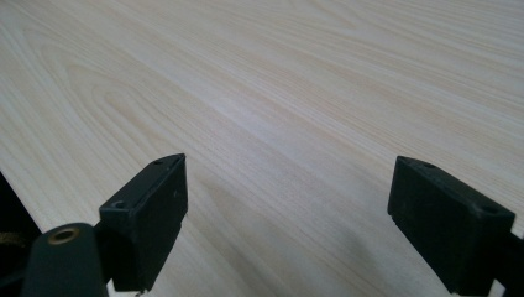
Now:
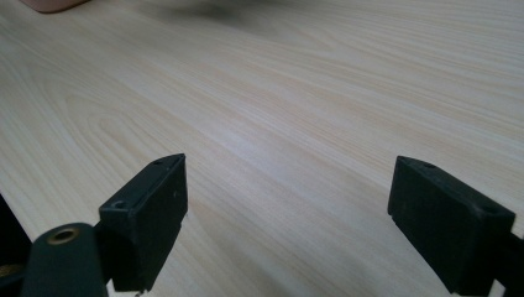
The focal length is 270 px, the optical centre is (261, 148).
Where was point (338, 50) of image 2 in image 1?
[362, 28]
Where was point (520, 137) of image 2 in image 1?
out of view
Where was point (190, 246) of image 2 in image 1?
[208, 233]
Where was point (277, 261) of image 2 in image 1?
[302, 252]
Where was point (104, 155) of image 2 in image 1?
[111, 131]
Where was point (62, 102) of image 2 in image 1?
[63, 71]
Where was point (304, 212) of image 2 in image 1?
[330, 200]
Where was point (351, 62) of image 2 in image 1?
[377, 42]
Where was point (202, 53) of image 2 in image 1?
[214, 25]
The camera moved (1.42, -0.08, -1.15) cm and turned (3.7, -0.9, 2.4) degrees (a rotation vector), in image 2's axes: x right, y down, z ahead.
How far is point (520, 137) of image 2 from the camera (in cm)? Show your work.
Match in image 1: out of view, so can't triangulate
Depth by eye ≈ 15.3 cm
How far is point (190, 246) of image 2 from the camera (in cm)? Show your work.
Match in image 1: (208, 233)
Lens distortion: small
With the camera's turn undone = (208, 233) rotated by (-3.7, 0.9, -2.4) degrees = (215, 254)
Disparity in x = 215 - 190 = 25 px
Pixels from centre = 215 - 261 = -46 px
Depth = (focal length * move right - pixels from centre * move ahead) / disparity = (270 * 1.42 - (-46) * (-1.15)) / 25 = (383.4 - 52.9) / 25 = 330.5 / 25 = 13.2 cm
